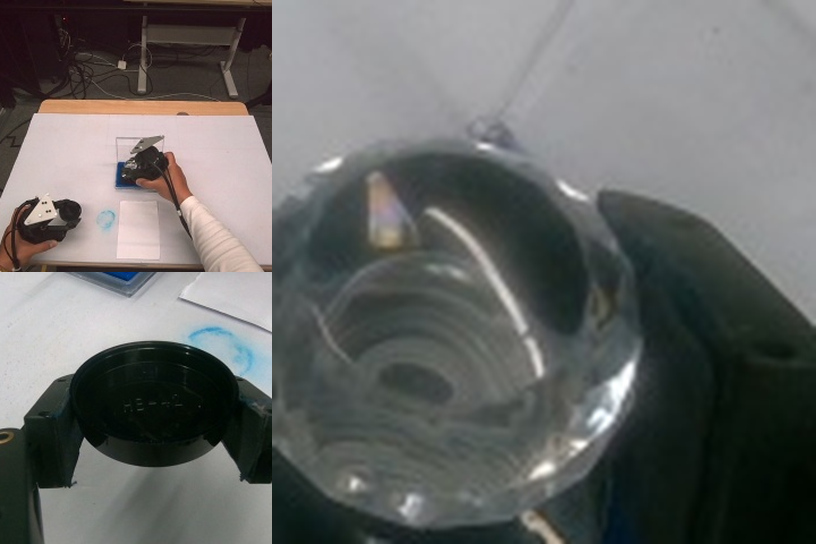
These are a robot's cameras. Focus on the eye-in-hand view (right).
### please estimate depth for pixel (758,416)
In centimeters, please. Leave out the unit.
8.1

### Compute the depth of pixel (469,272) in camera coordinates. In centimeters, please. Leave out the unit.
9.3

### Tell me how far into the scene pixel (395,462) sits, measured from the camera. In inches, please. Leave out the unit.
3.3

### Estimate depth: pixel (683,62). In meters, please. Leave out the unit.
0.205

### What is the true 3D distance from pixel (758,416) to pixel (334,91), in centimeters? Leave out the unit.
12.8

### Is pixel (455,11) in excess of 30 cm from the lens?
no

